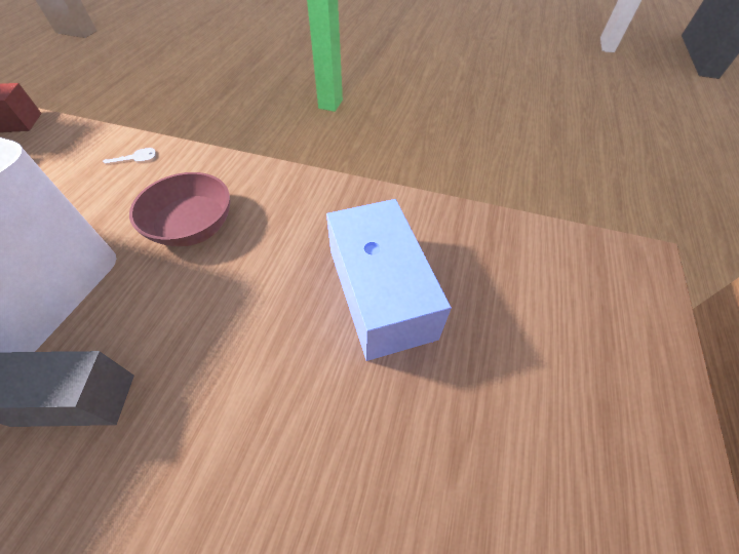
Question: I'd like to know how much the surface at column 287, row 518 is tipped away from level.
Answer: 0 deg.

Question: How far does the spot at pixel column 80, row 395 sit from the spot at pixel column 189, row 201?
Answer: 204 millimetres.

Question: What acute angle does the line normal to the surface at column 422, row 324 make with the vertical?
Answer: 90 deg.

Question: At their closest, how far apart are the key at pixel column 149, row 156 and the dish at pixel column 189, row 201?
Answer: 75 millimetres.

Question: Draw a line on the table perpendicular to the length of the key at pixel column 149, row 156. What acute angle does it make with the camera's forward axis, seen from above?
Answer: 16 deg.

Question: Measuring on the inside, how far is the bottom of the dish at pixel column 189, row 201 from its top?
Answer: 20 millimetres.

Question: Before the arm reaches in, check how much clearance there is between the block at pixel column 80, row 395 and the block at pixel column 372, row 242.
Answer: 163 millimetres.

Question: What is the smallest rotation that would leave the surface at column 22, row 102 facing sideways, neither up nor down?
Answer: 0 deg.

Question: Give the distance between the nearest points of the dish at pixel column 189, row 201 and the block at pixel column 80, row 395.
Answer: 107 millimetres.

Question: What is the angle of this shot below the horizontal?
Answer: 55 deg.

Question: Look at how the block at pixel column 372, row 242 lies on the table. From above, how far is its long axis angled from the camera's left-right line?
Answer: 73 deg.

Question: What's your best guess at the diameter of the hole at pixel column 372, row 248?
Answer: 12 millimetres.

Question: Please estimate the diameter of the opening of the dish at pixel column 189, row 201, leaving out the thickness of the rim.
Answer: 80 millimetres.

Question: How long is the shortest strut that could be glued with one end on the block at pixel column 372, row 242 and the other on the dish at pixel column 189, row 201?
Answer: 96 millimetres.

